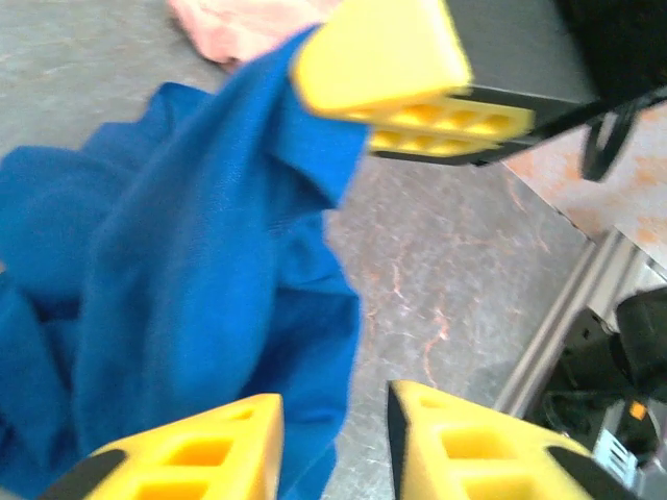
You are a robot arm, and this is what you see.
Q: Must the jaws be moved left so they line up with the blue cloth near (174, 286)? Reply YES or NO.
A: YES
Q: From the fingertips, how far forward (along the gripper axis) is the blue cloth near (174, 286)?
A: It's 0.020 meters.
